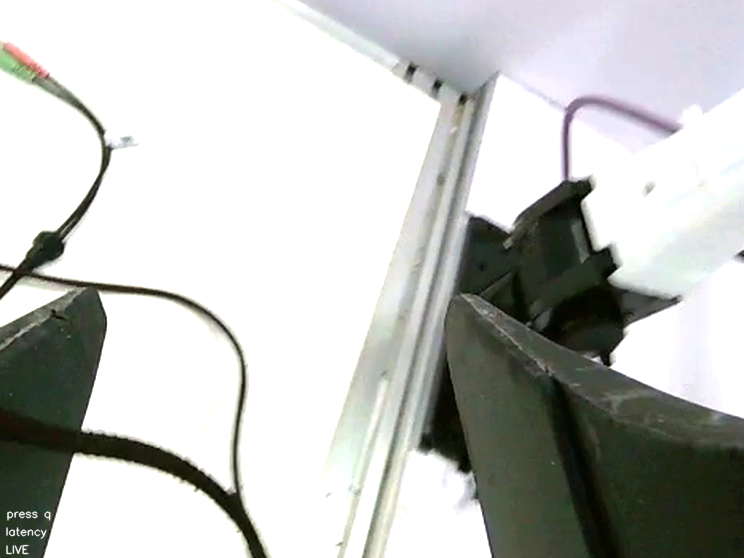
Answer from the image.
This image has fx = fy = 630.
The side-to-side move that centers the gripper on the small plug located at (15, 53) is 7.2 in to the left.
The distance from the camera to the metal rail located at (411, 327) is 17.6 in.
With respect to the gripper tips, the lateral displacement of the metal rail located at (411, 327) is 3.4 in to the right.
